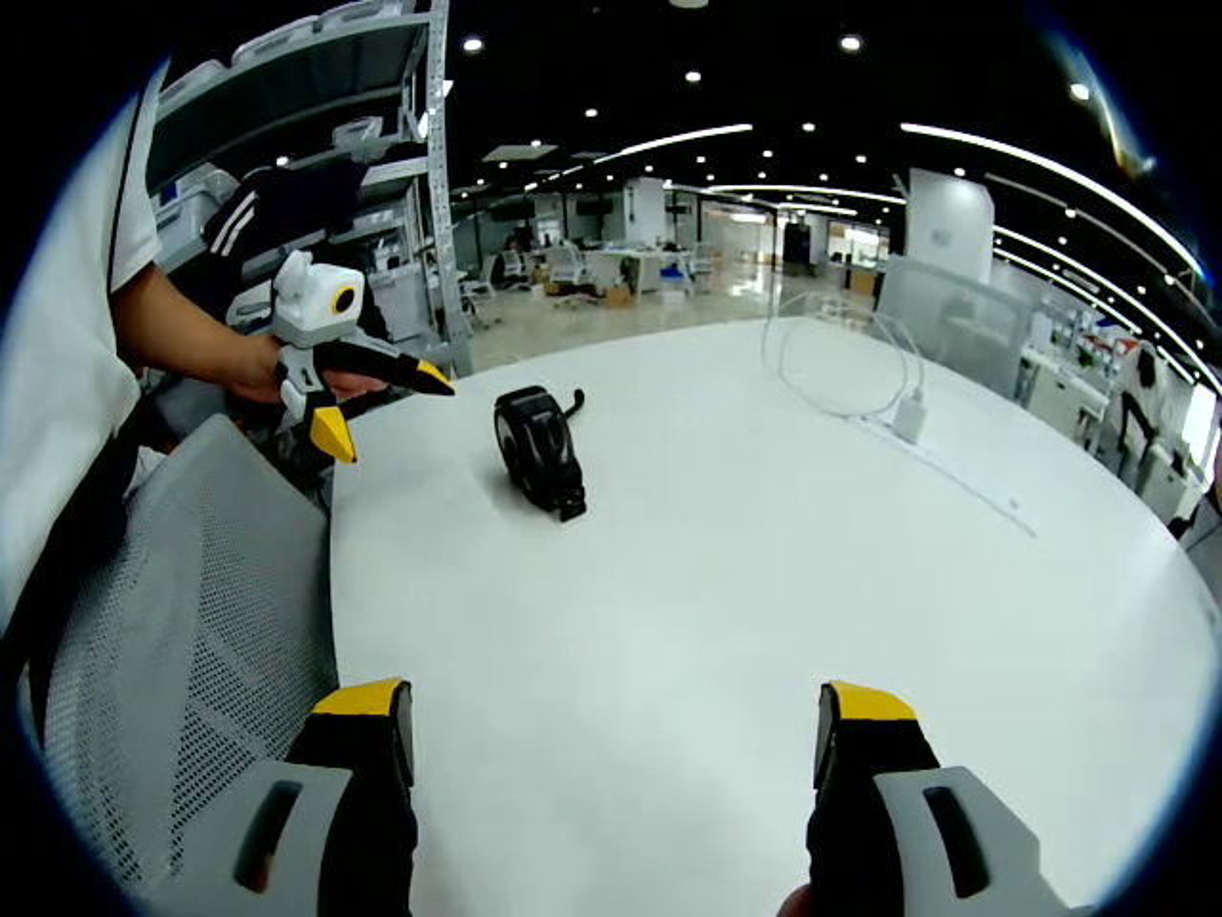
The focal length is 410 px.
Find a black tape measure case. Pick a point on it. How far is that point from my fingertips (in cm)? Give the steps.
Where the fingertips would meet: pixel (628, 671), depth ≈ 12.5 cm
Black tape measure case: pixel (531, 425), depth ≈ 29.4 cm
Forward = object depth - fingertip depth = 29.4 - 12.5 = 16.9 cm
Right of the fingertips ≈ -6.7 cm
Down from the fingertips ≈ -10.7 cm
Distance = sqrt(forward^2 + right^2 + down^2) = sqrt(16.9^2 + (-6.7)^2 + (-10.7)^2) = 21.1 cm
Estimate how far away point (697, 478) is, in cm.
34.5
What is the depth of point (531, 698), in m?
0.190
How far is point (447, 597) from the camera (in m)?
0.247
